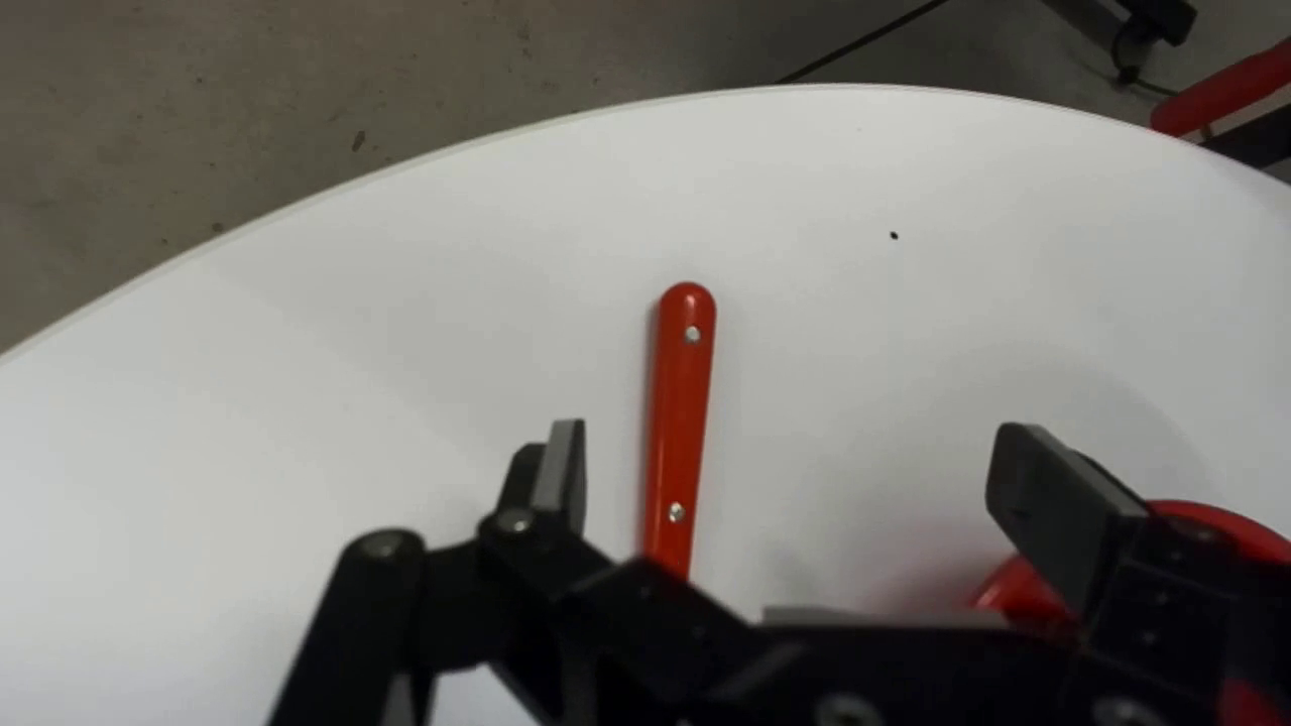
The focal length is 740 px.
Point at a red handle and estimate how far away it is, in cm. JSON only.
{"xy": [688, 309], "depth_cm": 22.0}
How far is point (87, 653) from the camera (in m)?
0.178
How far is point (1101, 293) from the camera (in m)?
0.265
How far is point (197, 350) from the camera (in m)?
0.192
